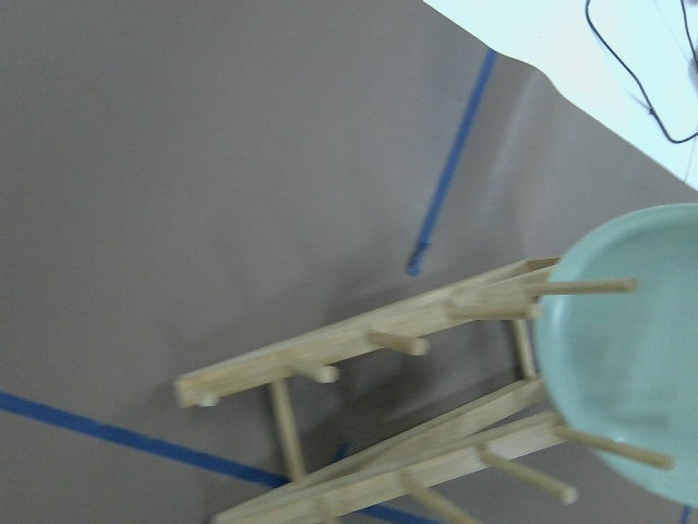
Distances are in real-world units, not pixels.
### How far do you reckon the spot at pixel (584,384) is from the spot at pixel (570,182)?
223 millimetres

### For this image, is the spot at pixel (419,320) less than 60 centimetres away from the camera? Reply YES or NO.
YES

